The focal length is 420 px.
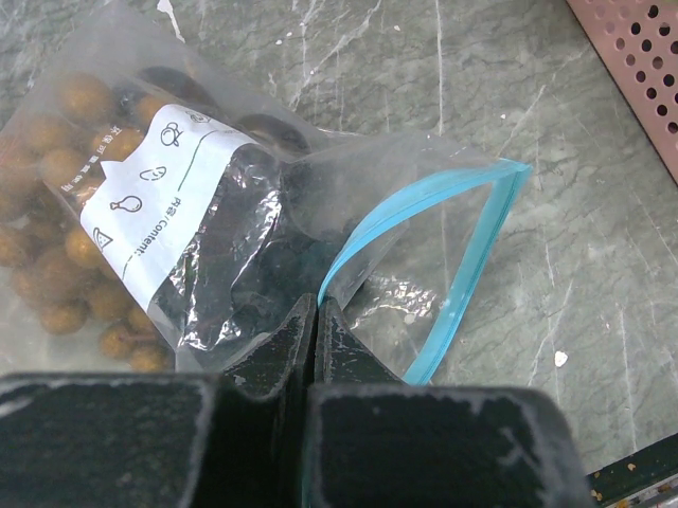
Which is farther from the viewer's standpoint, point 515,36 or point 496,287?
point 515,36

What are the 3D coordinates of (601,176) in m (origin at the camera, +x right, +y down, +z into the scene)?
(0.199, -0.061, 0.310)

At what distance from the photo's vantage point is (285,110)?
29.9cm

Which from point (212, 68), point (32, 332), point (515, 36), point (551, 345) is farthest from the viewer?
point (515, 36)

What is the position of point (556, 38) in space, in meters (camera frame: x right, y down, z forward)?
(0.178, -0.178, 0.333)

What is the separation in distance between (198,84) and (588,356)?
13.23 inches

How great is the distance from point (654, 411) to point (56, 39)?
1.618ft

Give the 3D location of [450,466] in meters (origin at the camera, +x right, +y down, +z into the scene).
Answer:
(0.009, 0.017, 0.033)

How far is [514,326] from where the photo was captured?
281 millimetres

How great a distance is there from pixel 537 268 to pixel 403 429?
290mm

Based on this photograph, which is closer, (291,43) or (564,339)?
(564,339)

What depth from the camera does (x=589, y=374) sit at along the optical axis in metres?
0.28

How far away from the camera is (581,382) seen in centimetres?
27.6

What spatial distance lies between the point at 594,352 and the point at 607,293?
0.143ft

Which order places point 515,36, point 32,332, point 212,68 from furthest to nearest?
point 515,36 → point 212,68 → point 32,332

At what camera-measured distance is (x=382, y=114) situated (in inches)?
12.05

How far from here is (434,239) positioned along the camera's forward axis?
0.29 metres

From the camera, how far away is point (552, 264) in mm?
292

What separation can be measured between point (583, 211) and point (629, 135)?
7.8 cm

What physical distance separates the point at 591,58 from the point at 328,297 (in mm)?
332

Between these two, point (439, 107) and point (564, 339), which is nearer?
point (564, 339)

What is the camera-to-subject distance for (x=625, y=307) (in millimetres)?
290

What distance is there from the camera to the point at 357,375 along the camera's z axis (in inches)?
3.27
